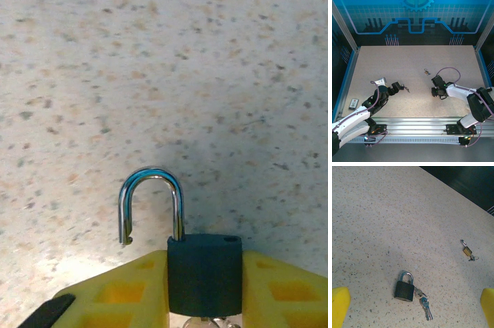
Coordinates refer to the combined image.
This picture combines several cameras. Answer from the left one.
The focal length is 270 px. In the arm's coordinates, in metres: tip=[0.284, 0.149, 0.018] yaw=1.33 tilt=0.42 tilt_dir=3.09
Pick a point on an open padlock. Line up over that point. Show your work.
Open padlock: at (204, 274)
Going straight down, the gripper lands at: (205, 265)
Offset right in the picture ≈ 0.000 m
Offset up in the picture ≈ 0.002 m
Picture right, in the arm's axes = (cos(yaw), sin(yaw)) = (cos(1.33), sin(1.33)) = (0.238, 0.971)
Picture up, in the arm's axes = (-sin(yaw), cos(yaw)) = (-0.971, 0.238)
Move = offset right × picture right + offset up × picture up = 0.000 × (0.238, 0.971) + 0.002 × (-0.971, 0.238) = (-0.002, 0.000) m
New position = tip + move = (0.284, 0.149) + (-0.002, 0.000) = (0.282, 0.149) m
Distance to move = √((-0.002)² + 0.000²) = 0.002 m
Lined up to begin with (within 0.02 m)? 0.002 < 0.02, so yes
